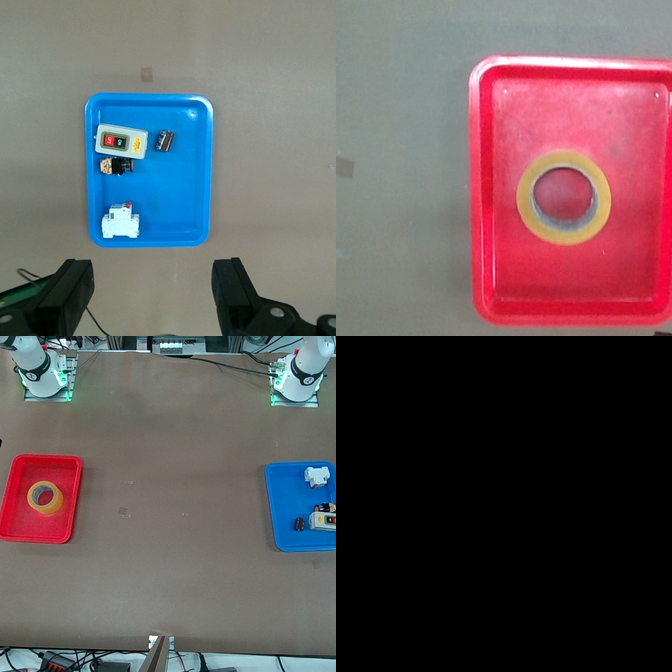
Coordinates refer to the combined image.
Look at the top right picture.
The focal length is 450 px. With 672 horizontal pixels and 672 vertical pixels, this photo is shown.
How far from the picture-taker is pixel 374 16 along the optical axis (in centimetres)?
57.8

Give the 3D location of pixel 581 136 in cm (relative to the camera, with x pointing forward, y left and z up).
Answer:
(56.3, -9.7, 3.9)

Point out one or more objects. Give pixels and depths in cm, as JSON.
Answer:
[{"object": "red tray", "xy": [485, 189], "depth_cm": 56.7}]

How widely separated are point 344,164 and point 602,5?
1.217 feet

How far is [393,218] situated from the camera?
1.983 ft

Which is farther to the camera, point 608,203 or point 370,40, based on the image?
point 370,40

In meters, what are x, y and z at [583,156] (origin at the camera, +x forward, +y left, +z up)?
(0.524, -0.093, 0.014)

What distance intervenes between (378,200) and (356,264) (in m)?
0.09

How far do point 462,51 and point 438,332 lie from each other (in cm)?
36.5

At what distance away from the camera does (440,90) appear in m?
0.58

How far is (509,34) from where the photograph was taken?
56.0cm

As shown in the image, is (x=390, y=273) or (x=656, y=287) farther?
(x=390, y=273)

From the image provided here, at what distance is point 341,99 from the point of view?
59.4 centimetres

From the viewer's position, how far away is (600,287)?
58.1cm

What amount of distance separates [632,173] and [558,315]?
0.677 feet

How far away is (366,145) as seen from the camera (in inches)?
23.51

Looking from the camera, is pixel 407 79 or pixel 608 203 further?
pixel 407 79

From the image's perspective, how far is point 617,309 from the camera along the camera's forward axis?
1.858 feet
